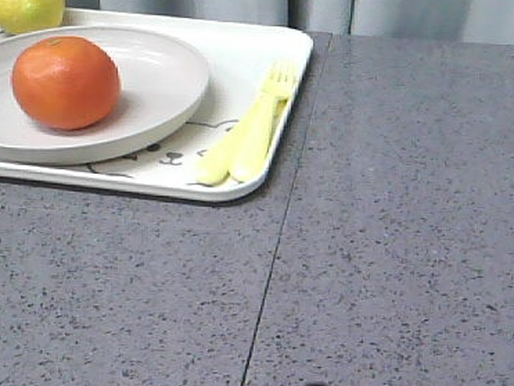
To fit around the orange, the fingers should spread 0.072 metres.
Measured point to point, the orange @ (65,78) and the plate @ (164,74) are 0.127 metres apart.
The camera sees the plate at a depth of 0.575 metres.
